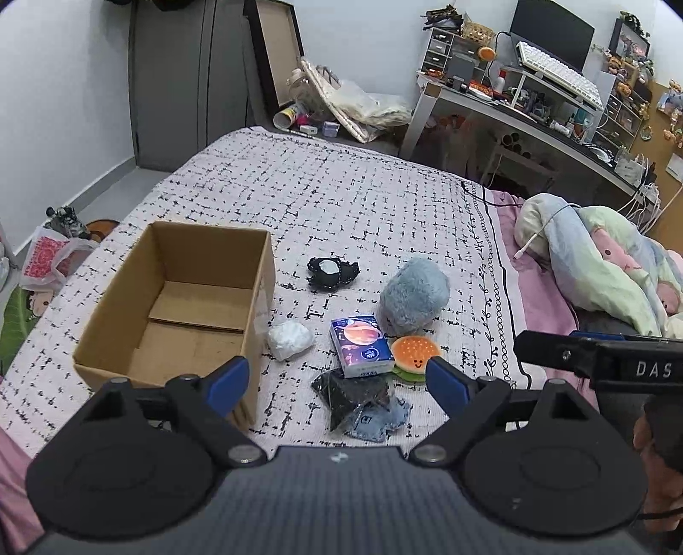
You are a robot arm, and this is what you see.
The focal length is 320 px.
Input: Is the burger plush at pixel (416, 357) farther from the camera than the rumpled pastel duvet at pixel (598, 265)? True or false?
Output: false
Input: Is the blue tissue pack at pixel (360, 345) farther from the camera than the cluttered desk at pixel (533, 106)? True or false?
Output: false
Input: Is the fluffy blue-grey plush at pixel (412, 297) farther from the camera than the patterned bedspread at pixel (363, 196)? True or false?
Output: false
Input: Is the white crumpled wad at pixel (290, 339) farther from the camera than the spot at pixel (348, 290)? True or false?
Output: false
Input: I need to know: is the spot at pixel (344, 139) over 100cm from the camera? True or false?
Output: false
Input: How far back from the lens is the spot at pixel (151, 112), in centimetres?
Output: approximately 120.7cm
